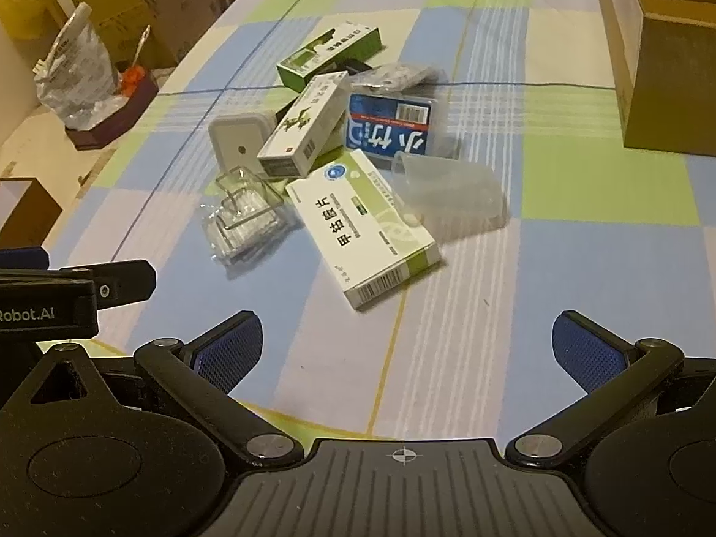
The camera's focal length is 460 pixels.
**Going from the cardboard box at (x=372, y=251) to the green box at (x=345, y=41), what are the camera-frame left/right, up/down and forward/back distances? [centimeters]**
left: 4.5 / up: 21.4 / forward: 18.5

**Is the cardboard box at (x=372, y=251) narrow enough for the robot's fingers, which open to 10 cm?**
yes

